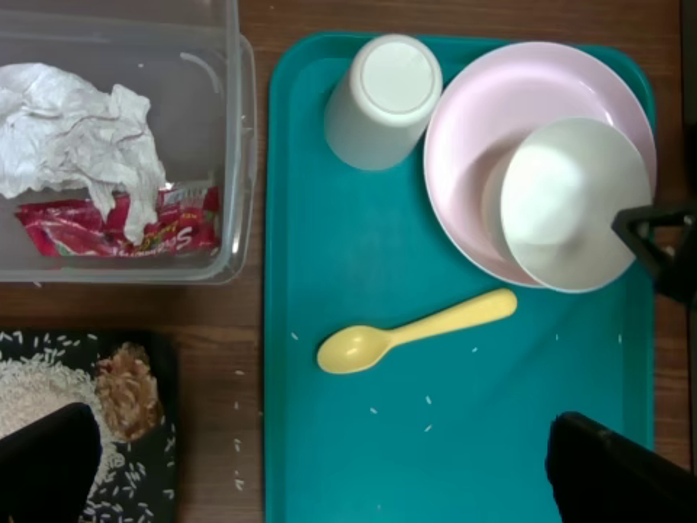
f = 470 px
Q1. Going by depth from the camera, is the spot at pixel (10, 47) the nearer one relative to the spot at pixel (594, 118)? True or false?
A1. True

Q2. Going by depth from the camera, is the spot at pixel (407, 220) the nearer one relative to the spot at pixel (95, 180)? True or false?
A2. False

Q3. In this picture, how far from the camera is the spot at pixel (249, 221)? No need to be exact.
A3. Roughly 35 centimetres

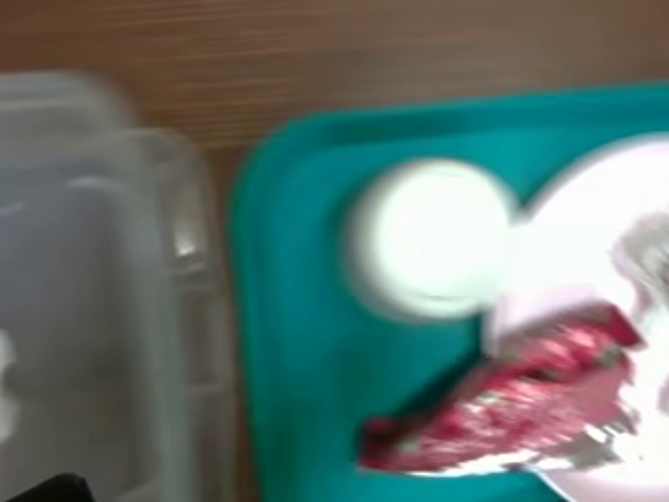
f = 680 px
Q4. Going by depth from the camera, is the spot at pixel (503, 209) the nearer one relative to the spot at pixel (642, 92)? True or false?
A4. True

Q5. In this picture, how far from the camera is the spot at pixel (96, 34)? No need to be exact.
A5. Roughly 33 centimetres

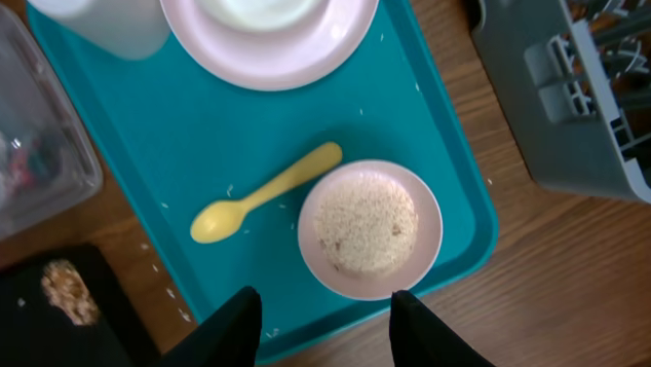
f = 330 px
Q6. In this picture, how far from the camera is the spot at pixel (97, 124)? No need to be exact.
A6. Roughly 30 centimetres

